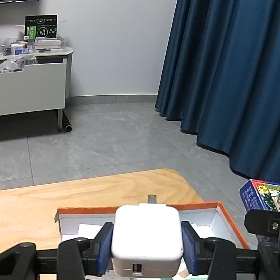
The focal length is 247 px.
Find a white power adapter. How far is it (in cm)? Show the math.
Position in the image: (147, 237)
Edge pixels: (112, 240), (182, 240)
Size in the image = 182 − 112 = 70 px
Real size ≈ 3.8 cm
Distance from the camera = focal length × real size / size in the image = 247 × 3.8 / 70 = 13.4 cm
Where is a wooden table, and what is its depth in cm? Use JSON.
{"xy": [22, 207], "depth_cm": 34.0}
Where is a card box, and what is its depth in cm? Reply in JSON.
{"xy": [271, 197], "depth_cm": 18.3}
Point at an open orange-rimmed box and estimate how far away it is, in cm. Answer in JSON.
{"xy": [231, 224], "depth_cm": 32.4}
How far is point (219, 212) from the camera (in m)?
0.35
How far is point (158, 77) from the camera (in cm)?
179.4
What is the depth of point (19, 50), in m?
1.02
